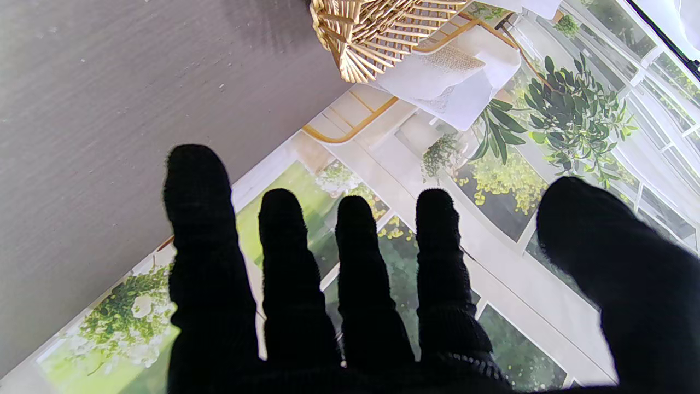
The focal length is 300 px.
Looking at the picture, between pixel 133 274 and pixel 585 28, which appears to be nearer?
pixel 133 274

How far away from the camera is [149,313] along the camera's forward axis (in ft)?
1.417

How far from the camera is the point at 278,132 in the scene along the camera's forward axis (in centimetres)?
46.2

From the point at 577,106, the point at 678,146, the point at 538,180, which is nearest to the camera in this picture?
the point at 538,180

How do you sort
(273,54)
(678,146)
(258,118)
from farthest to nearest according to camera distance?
(678,146)
(258,118)
(273,54)

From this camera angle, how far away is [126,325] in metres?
0.423

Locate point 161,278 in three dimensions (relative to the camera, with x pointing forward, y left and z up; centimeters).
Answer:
(45.1, 29.8, -12.7)

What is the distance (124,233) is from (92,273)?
69 millimetres

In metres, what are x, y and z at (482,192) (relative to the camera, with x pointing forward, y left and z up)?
(0.572, -0.241, 0.004)

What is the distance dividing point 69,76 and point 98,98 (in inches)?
0.94

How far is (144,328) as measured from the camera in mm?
425

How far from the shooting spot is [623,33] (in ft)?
3.500

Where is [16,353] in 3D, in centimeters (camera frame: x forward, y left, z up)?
(34.7, 40.7, -19.0)

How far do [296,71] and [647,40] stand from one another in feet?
4.893

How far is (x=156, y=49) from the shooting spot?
18.5 centimetres

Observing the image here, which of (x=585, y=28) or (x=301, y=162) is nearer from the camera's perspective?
(x=301, y=162)

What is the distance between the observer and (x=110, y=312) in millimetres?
424

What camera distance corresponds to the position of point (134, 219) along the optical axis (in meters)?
0.329

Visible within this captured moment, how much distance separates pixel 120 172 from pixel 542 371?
61.2cm

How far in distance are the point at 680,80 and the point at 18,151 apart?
1.791m

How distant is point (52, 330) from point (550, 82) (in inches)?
43.45

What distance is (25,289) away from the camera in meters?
0.268
